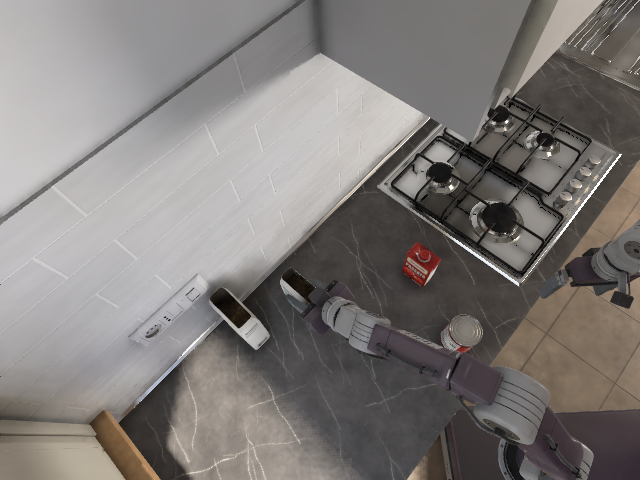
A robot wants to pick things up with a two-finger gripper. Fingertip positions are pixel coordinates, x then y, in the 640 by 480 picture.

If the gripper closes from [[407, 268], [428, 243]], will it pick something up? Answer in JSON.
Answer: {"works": true}

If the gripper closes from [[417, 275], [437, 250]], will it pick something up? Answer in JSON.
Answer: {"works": true}

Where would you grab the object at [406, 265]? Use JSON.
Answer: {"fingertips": [[404, 253], [432, 274]]}

